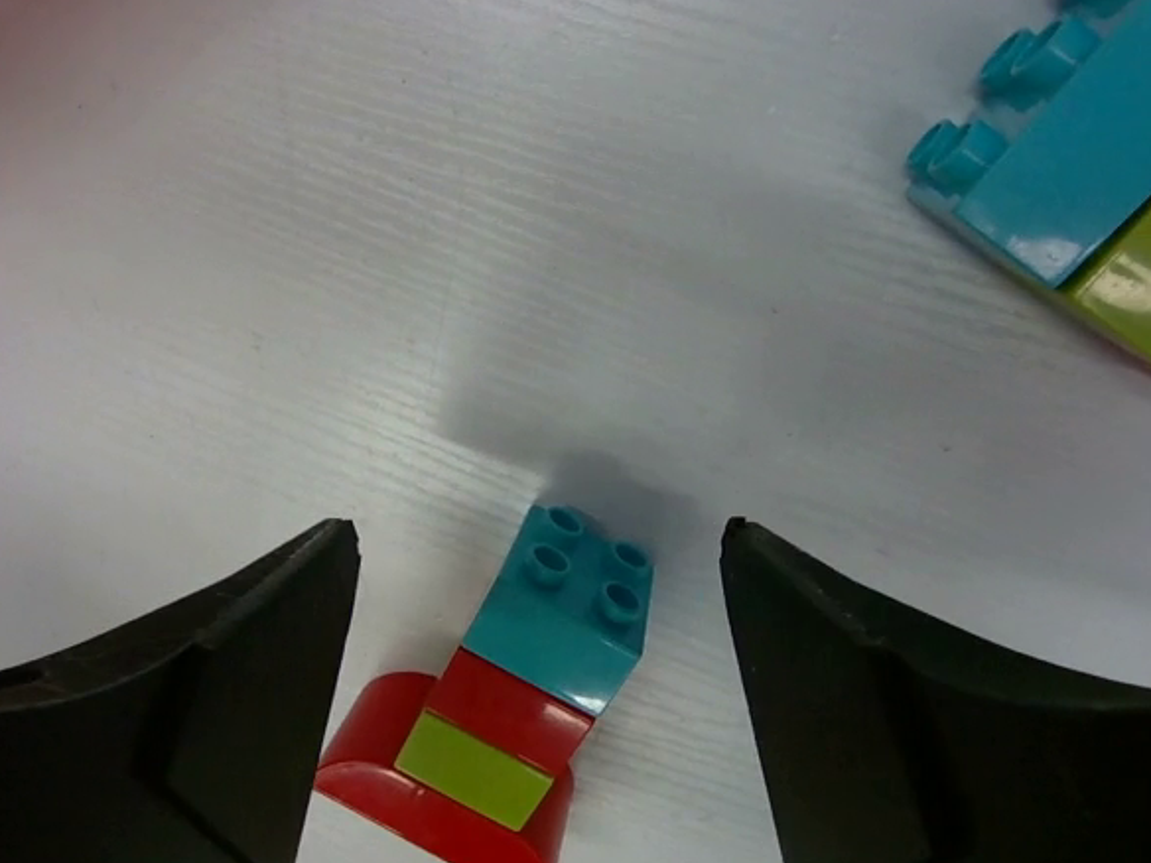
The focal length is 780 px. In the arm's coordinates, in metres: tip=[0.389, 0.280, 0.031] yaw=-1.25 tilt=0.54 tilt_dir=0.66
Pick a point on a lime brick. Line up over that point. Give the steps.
Lime brick: pixel (470, 771)
Spot straight below the gripper: (554, 493)
Error right in the image ≈ -0.014 m
Error up in the image ≈ -0.057 m
Image right, in the arm's axes = (cos(yaw), sin(yaw)) = (cos(-1.25), sin(-1.25)) = (0.315, -0.949)
Image up, in the arm's axes = (-sin(yaw), cos(yaw)) = (0.949, 0.315)
Move = error right × image right + error up × image up = -0.014 × (0.315, -0.949) + (-0.057) × (0.949, 0.315) = (-0.059, -0.005) m
Goal = tip + move = (0.389, 0.280) + (-0.059, -0.005) = (0.330, 0.275) m
Length of the move = √((-0.059)² + (-0.005)²) = 0.059 m
Lined up before moving (within 0.02 m)? 0.059 ≥ 0.02, so no
